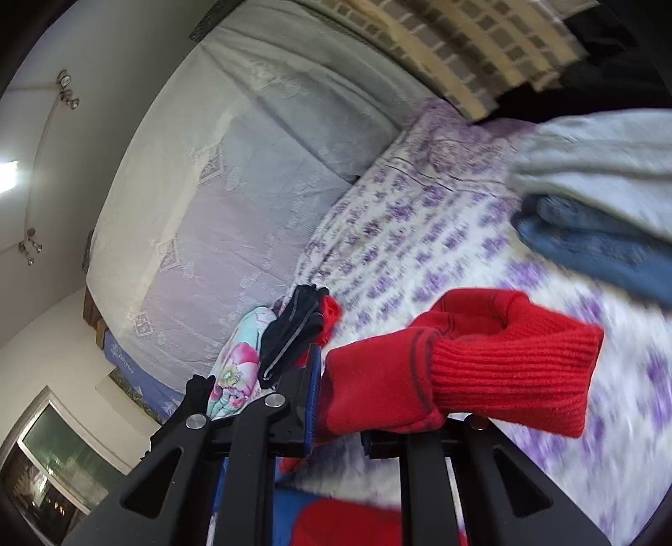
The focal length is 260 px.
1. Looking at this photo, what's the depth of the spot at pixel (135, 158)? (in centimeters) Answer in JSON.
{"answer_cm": 83.0}
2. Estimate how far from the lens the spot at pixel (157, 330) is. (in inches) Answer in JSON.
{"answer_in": 43.1}
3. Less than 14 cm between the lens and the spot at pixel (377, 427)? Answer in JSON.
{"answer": true}
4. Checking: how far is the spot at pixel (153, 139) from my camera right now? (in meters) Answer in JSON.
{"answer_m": 0.792}
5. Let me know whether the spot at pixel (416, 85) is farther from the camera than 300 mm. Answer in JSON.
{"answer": true}
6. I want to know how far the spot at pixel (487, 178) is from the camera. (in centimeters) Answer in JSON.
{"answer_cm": 42.0}
